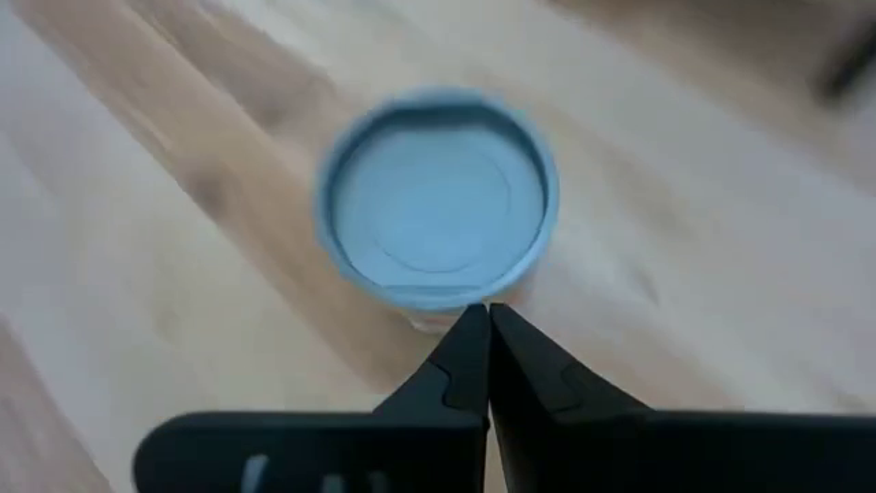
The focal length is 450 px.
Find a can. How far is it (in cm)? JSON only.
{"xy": [435, 203], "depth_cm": 12.5}
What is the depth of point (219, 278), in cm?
17.9
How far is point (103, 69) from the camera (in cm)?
22.9
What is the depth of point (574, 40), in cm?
19.8
